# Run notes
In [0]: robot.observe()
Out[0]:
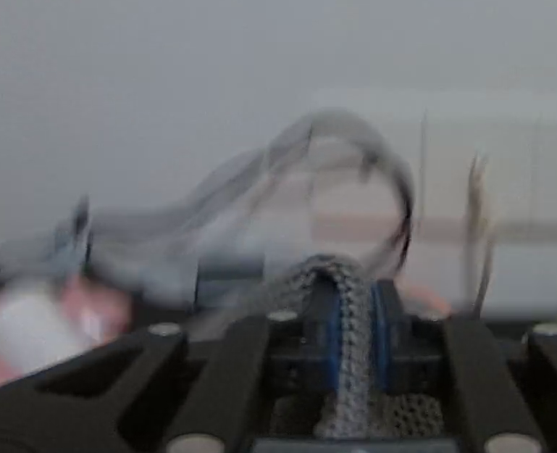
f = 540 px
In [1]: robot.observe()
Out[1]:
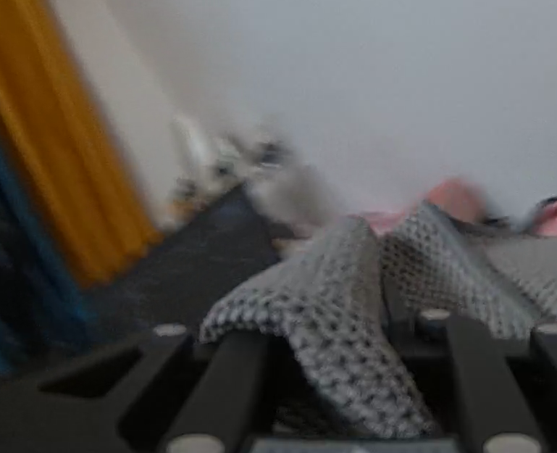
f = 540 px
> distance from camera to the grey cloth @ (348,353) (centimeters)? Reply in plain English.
The grey cloth @ (348,353) appears at a camera distance of 8.7 cm.
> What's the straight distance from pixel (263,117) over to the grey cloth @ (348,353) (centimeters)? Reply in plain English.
The segment joining pixel (263,117) and the grey cloth @ (348,353) has a length of 99.8 cm.
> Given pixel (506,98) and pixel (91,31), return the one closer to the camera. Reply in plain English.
From the camera's viewpoint, the closer of pixel (506,98) and pixel (91,31) is pixel (506,98).
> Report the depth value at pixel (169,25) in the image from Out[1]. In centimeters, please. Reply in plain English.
Pixel (169,25) in the image from Out[1] is at a depth of 117.3 cm.
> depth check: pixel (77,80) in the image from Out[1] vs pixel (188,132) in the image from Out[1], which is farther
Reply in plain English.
Of pixel (77,80) in the image from Out[1] and pixel (188,132) in the image from Out[1], the more distant from the viewpoint is pixel (77,80) in the image from Out[1].
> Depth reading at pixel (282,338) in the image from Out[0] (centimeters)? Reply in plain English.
The estimated depth of pixel (282,338) in the image from Out[0] from the camera is 8.9 cm.
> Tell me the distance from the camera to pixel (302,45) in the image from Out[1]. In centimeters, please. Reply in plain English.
Measured from the camera, pixel (302,45) in the image from Out[1] is 77.5 cm away.
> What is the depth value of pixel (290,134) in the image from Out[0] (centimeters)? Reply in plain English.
The image puts pixel (290,134) in the image from Out[0] at a depth of 39.8 cm.
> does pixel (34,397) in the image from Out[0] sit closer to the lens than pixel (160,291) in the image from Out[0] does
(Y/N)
Y
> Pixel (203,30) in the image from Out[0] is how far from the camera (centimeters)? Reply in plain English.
From the lens, pixel (203,30) in the image from Out[0] is about 38.9 cm away.
